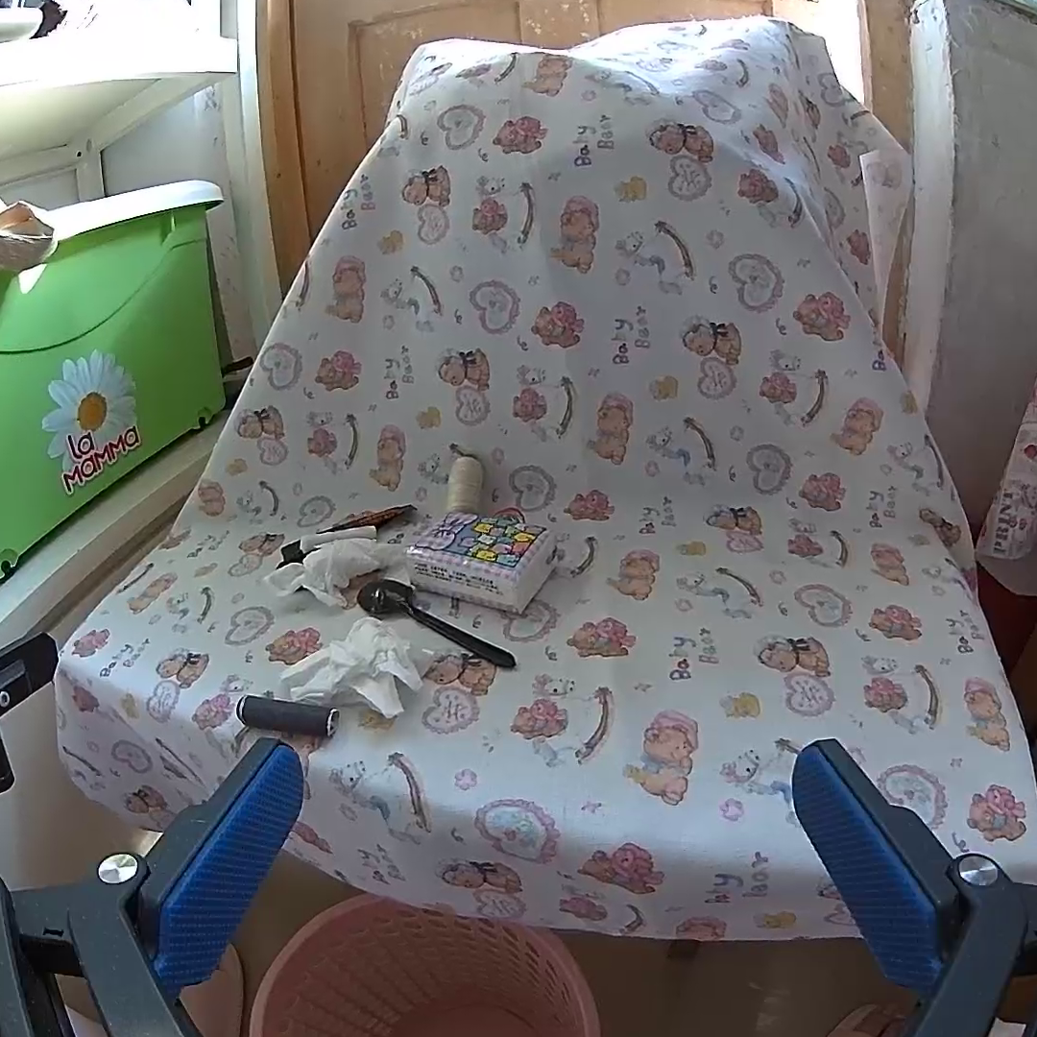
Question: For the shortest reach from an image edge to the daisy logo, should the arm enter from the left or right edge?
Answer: Left.

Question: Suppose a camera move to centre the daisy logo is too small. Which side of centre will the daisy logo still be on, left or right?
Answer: Left.

